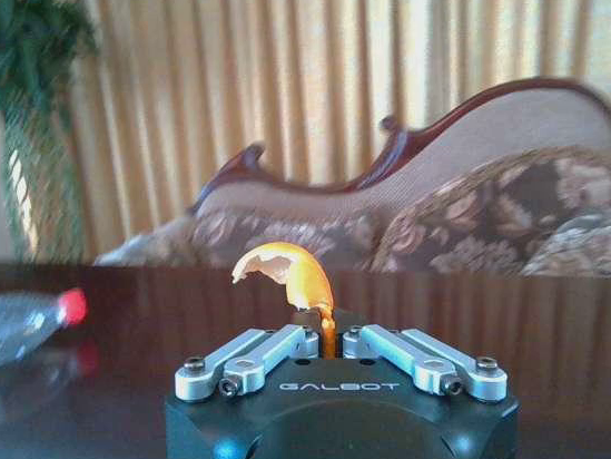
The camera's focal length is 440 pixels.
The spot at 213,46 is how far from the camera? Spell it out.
two hundred twenty-seven centimetres
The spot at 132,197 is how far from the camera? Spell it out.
two hundred sixty-one centimetres
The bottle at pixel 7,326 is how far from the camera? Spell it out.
forty-one centimetres
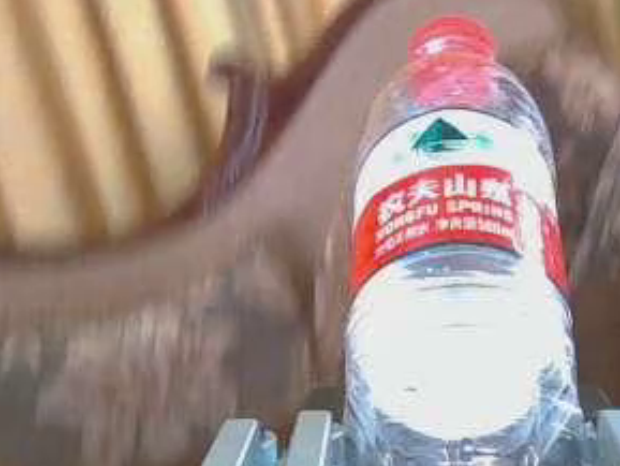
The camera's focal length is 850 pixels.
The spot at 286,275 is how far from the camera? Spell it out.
one hundred thirty-seven centimetres
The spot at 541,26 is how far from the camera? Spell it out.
one hundred fifty-eight centimetres
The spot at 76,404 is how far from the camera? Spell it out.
one hundred twenty centimetres
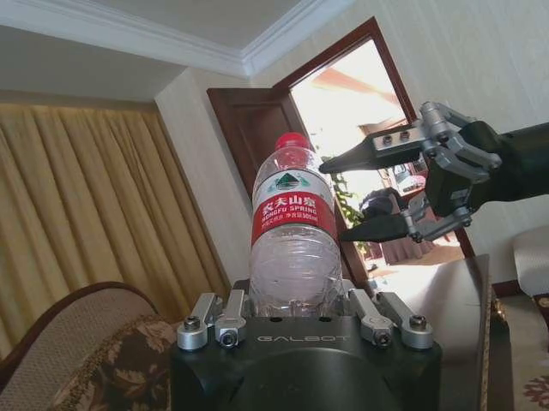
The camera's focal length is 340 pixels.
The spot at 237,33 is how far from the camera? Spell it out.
two hundred fifty-nine centimetres
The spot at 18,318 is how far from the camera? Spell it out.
one hundred eighty-two centimetres
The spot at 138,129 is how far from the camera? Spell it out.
two hundred eighty-eight centimetres
